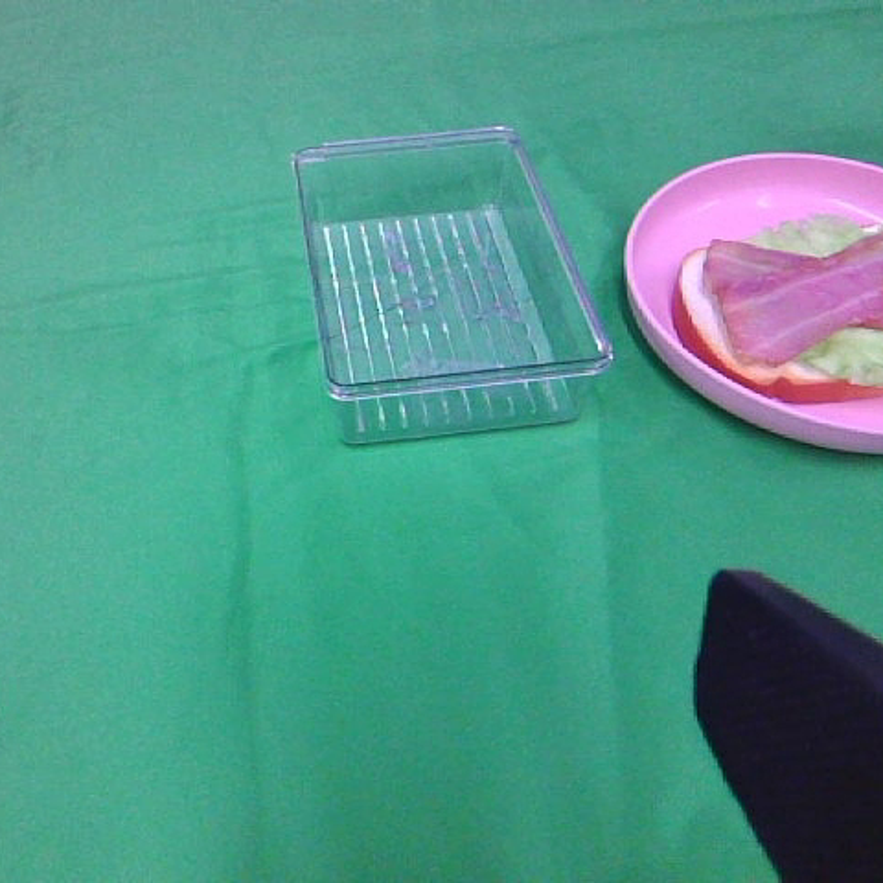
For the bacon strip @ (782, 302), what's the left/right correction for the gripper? right: 8.9 inches
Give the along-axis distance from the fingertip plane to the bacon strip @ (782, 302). approx. 13.5 inches
